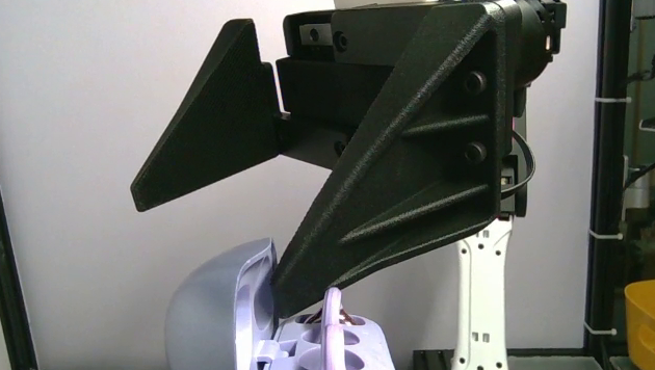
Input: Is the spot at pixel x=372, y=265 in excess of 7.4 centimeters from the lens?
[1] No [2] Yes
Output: 2
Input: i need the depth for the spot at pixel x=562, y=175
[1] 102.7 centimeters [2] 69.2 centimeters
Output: 2
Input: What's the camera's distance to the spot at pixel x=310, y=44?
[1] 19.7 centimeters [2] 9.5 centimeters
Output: 1
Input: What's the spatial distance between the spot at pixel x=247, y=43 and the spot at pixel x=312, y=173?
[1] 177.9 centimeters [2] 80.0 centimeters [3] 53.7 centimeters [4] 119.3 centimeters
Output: 3
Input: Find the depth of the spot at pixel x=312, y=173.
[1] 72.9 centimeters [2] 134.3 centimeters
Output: 1
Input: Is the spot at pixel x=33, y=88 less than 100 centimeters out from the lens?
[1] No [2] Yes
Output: 2
